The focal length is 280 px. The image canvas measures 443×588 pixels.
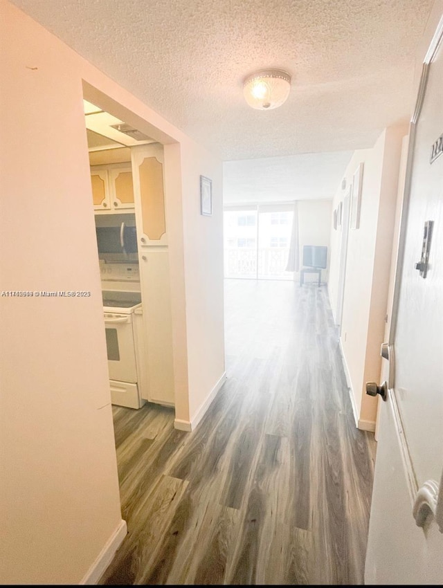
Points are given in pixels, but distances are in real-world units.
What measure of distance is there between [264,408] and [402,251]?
1.90m

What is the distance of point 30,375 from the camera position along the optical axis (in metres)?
0.89

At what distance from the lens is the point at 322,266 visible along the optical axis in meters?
7.41

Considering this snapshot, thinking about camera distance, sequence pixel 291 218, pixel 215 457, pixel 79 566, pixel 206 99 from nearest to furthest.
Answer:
pixel 79 566 < pixel 206 99 < pixel 215 457 < pixel 291 218

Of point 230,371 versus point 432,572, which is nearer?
point 432,572

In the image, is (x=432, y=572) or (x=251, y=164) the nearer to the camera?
(x=432, y=572)

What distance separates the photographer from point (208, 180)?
2199mm

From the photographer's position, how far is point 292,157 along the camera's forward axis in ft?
10.6

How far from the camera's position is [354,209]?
2947 mm

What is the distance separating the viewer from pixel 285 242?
848 cm

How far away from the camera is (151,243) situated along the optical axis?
213cm

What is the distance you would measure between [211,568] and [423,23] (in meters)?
2.20

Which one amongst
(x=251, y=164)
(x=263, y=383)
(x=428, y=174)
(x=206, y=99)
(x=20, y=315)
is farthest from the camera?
(x=251, y=164)

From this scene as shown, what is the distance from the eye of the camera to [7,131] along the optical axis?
79cm

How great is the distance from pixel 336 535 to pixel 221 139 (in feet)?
7.95

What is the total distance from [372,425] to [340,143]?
2.13m

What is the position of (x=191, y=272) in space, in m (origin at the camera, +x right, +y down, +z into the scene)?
(-0.22, -0.16, 2.03)

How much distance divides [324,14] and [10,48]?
0.93 metres

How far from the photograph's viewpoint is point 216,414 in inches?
92.7

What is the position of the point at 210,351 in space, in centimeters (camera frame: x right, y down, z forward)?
(-10, 53, 251)

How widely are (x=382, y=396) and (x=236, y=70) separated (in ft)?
4.76

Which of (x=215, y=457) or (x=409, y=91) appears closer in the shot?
(x=409, y=91)

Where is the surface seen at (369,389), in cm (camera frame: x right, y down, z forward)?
(57, 37, 107)
